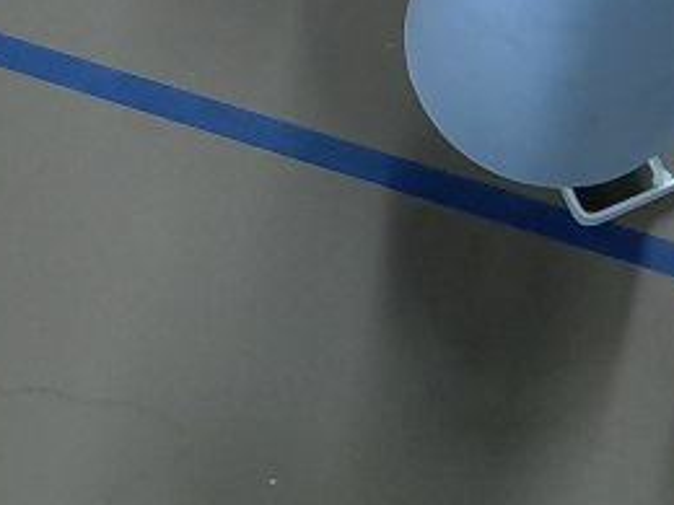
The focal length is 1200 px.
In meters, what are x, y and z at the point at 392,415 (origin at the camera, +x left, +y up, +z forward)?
(-0.016, -0.048, 0.352)

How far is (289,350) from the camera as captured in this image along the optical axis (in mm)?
359

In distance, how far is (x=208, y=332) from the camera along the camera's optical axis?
0.363 meters

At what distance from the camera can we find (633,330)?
34.5cm

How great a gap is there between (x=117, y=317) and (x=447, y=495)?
0.364ft

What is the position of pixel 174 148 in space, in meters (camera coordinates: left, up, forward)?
(0.048, 0.032, 0.372)

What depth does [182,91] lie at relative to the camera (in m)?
0.374

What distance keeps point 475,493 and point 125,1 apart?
0.184 meters

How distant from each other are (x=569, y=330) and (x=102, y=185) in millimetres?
147

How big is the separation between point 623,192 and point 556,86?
120 millimetres

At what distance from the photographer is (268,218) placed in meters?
0.365

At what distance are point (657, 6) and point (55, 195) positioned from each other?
8.75 inches

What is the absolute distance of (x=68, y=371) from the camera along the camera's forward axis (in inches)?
14.49

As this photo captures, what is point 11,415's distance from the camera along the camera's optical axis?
0.369 metres

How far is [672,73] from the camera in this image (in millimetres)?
229

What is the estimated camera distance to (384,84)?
0.365m

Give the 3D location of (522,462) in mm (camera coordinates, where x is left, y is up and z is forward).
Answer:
(-54, -61, 345)
